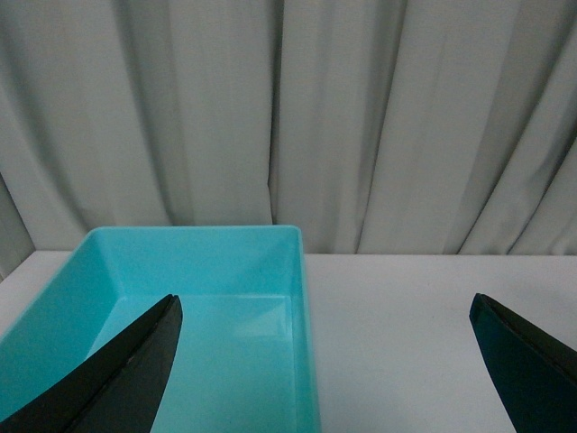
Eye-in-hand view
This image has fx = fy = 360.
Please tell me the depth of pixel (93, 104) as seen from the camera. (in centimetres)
40.0 centimetres
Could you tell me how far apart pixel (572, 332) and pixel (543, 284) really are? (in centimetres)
8.4 centimetres
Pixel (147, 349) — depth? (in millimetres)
79 millimetres
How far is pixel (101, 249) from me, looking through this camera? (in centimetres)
41.1 centimetres
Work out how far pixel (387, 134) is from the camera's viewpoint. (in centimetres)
42.0 centimetres
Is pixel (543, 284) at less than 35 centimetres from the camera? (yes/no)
no
